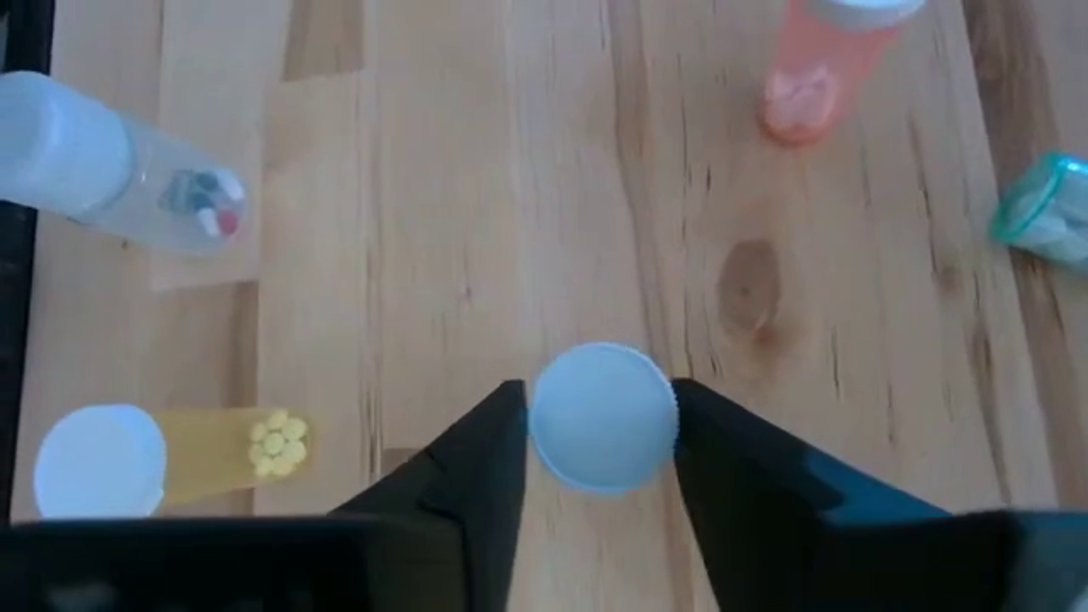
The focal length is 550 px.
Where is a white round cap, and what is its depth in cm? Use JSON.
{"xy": [99, 468], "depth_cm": 11.4}
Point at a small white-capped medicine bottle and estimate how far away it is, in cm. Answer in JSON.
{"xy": [96, 169], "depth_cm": 13.7}
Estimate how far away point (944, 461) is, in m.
0.138
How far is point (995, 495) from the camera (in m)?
0.135
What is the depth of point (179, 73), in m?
0.200
